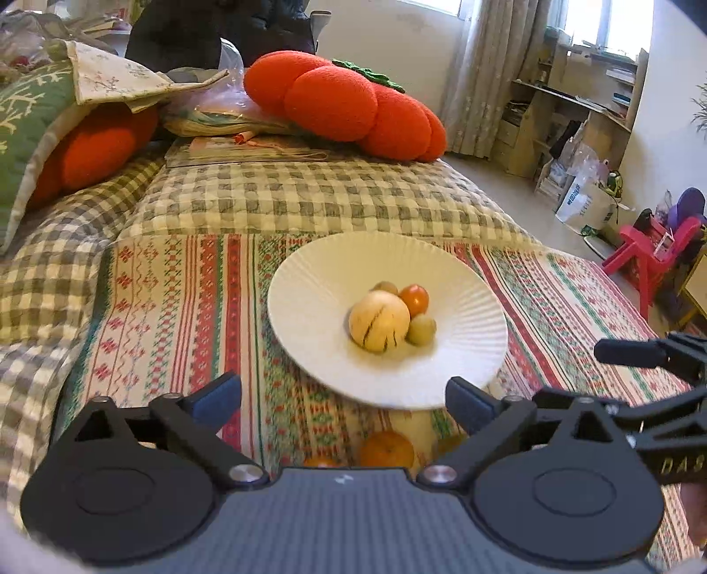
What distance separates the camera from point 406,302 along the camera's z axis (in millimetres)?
301

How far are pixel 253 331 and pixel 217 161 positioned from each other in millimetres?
269

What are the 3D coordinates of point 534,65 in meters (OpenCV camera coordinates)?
(1.484, -1.835, 1.717)

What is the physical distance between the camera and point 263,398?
246 millimetres

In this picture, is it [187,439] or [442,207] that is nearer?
[187,439]

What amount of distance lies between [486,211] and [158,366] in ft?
1.502

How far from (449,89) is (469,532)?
7.998 feet

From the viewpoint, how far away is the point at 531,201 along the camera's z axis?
66.72 inches

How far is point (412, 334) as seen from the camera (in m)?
0.287

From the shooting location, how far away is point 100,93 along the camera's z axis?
0.280 m

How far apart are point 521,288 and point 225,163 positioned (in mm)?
440

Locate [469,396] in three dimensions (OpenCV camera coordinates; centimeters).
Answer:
(4.8, 3.6, 11.5)

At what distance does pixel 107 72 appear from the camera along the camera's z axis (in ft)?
0.954

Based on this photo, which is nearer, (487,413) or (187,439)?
(187,439)

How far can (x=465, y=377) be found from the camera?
0.238 meters

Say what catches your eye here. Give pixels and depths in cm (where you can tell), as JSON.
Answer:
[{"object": "red plastic chair", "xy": [650, 256]}, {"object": "big orange pumpkin cushion", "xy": [345, 106], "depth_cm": 39.2}, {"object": "checked quilt", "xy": [309, 199], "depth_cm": 37.0}, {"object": "large pale yellow striped fruit", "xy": [379, 320], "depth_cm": 26.4}, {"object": "white ribbed plate", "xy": [309, 283], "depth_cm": 30.7}, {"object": "orange round fruit", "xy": [414, 298], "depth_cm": 30.1}]

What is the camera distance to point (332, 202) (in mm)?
376

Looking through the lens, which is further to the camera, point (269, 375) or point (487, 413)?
point (269, 375)
